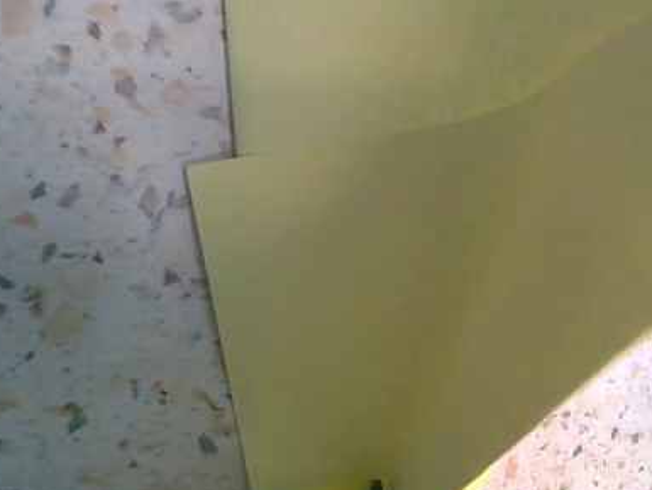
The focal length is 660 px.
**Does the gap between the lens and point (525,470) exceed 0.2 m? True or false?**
false

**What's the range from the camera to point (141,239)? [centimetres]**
~8.5 cm

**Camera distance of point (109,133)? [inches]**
~3.3 in

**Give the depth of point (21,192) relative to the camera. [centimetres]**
~7.9 cm

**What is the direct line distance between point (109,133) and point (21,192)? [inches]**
~0.5 in

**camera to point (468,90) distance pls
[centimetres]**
~10.7 cm

